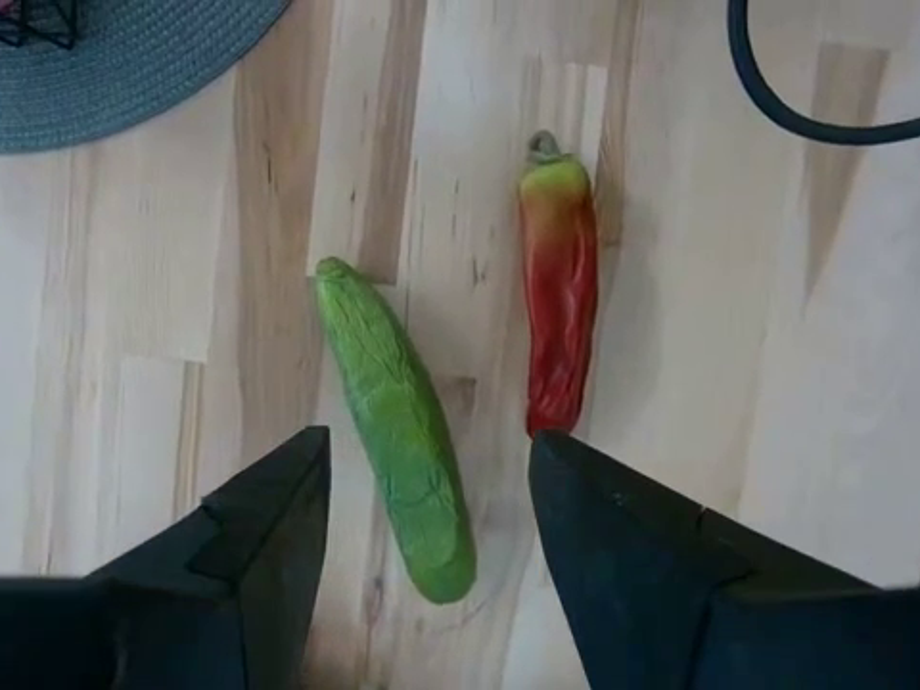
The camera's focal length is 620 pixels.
(1) Which side of the fingers is the cucumber at pixel column 397, row 432 on, and how far over? Reply in plain English.
Solution: Something like 5 mm left.
(2) How far ahead of the fingertips is the cucumber at pixel column 397, row 432, measured along the gripper's pointing direction? Reply in plain English.
Solution: About 145 mm.
